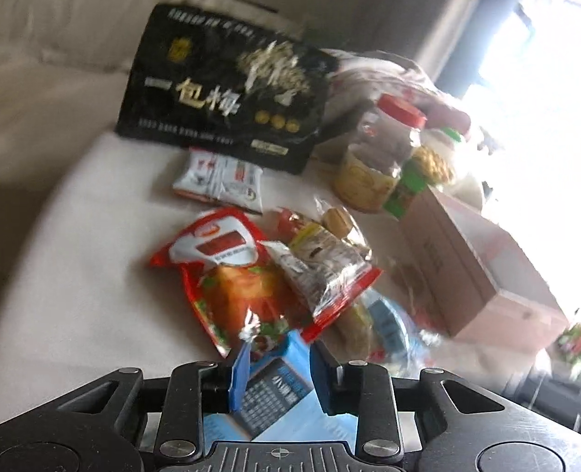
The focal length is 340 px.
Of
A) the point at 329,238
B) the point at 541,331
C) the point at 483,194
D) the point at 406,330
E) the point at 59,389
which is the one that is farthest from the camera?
the point at 483,194

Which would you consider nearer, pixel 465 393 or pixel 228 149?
pixel 465 393

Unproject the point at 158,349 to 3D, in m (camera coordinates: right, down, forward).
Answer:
(-0.076, 0.064, 0.180)

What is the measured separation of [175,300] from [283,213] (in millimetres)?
134

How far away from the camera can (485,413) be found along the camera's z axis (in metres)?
0.062

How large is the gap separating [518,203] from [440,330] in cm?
244.3

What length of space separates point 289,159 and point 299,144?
0.021 metres

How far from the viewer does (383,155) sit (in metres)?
0.417

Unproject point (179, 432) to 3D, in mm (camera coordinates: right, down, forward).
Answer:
(-23, 41, 61)

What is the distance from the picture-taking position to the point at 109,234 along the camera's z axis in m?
0.232

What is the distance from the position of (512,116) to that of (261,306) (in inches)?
119.19

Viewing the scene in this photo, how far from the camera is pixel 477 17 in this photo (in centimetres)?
87.3

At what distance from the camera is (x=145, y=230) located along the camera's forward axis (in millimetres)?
252

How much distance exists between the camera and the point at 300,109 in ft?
1.335

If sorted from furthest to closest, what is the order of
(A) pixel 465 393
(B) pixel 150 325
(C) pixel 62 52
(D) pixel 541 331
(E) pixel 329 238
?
(C) pixel 62 52, (D) pixel 541 331, (E) pixel 329 238, (B) pixel 150 325, (A) pixel 465 393

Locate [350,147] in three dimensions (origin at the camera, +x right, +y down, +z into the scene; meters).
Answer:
(0.077, -0.116, 0.433)

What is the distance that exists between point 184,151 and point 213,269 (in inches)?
7.97

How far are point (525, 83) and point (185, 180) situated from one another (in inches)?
120.13

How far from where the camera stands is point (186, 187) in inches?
11.65

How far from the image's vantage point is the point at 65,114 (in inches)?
18.35

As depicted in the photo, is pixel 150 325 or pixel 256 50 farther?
pixel 256 50

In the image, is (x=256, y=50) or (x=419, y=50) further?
(x=419, y=50)

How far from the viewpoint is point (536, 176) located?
7.045 feet
